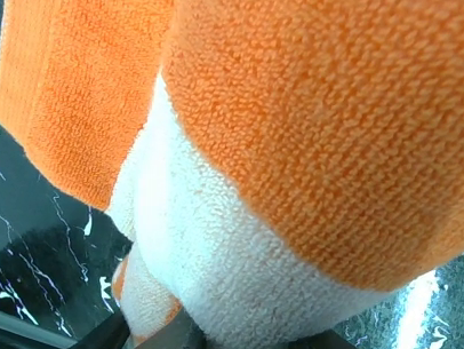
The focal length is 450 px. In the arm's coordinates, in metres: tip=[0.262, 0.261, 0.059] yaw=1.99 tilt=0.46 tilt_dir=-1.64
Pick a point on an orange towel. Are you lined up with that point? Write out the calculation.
Orange towel: at (300, 131)
Where the gripper would land: (297, 214)
Gap right in the picture ≈ 0.021 m
Gap up in the picture ≈ 0.071 m
Picture right, in the arm's axes = (cos(yaw), sin(yaw)) = (cos(1.99), sin(1.99)) = (-0.407, 0.913)
Picture up, in the arm's axes = (-sin(yaw), cos(yaw)) = (-0.913, -0.407)
Move = gap right × picture right + gap up × picture up = 0.021 × (-0.407, 0.913) + 0.071 × (-0.913, -0.407) = (-0.073, -0.010) m
New position = tip + move = (0.262, 0.261) + (-0.073, -0.010) = (0.189, 0.251) m
Distance to move = √((-0.073)² + (-0.010)²) = 0.074 m
Lined up (within 0.02 m)? 0.074 ≥ 0.02, so no
